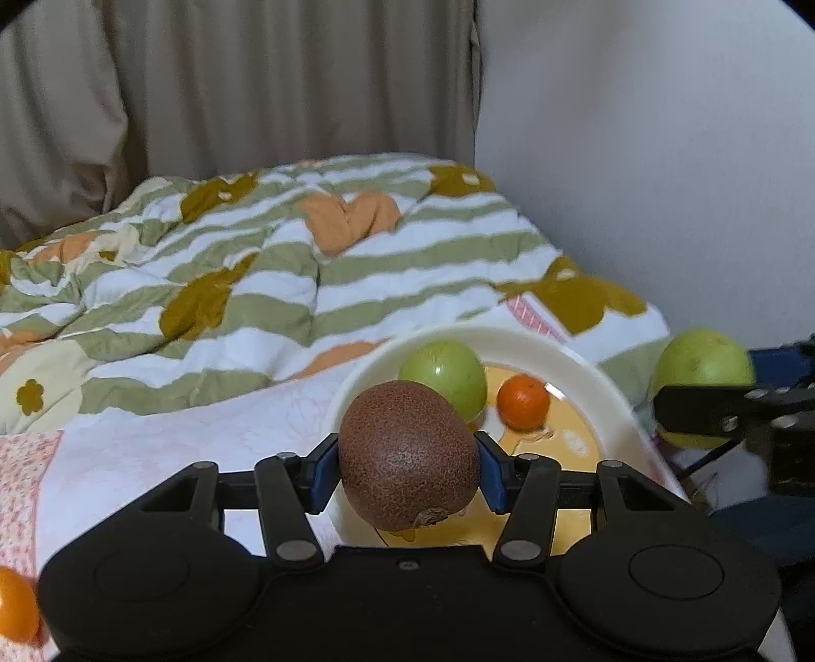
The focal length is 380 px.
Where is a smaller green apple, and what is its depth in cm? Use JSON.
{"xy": [446, 380], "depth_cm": 22.2}
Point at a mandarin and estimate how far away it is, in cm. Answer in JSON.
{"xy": [523, 403], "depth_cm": 23.4}
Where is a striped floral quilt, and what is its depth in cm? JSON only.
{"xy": [255, 285], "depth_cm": 56.1}
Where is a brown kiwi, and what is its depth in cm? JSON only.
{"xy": [408, 456], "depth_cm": 12.3}
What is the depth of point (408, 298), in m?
0.62
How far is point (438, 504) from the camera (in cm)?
12.2
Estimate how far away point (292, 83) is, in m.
0.92
